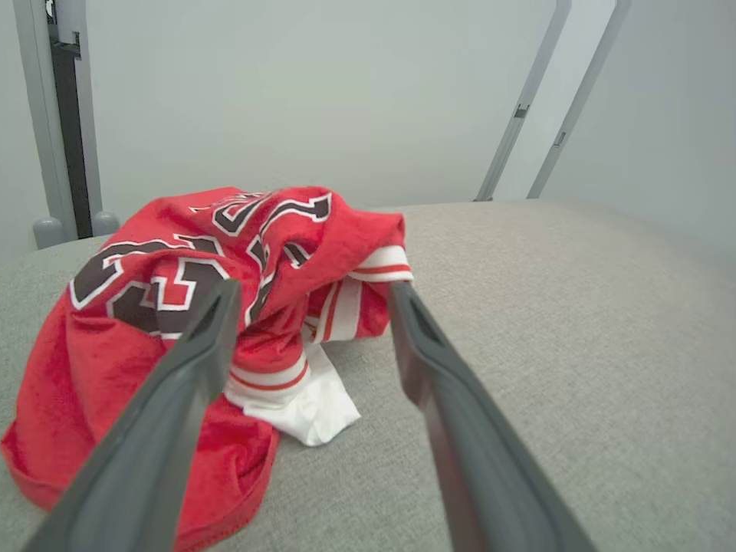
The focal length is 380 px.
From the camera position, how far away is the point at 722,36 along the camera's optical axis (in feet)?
2.417

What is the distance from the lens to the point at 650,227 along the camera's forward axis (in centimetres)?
74.0

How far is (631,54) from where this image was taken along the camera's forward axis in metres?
0.877

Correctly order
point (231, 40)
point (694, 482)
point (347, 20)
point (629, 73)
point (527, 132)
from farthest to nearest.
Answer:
1. point (527, 132)
2. point (629, 73)
3. point (347, 20)
4. point (231, 40)
5. point (694, 482)

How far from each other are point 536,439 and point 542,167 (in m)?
1.040

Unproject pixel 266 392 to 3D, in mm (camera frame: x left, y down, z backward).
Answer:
(48, 55, -172)

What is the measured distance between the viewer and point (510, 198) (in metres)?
1.207

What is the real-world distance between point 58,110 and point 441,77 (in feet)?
2.401

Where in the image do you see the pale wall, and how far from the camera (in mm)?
[290, 93], 646 mm

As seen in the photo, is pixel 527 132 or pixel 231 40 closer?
pixel 231 40

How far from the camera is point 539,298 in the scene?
0.373 meters

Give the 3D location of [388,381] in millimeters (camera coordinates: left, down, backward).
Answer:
(-12, 65, -234)

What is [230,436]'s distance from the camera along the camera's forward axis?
167mm

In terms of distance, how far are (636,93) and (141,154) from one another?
3.365 feet

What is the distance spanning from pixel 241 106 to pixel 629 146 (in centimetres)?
85.4

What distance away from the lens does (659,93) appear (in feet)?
2.760

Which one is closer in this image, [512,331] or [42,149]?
[512,331]

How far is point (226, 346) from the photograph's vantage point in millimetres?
86
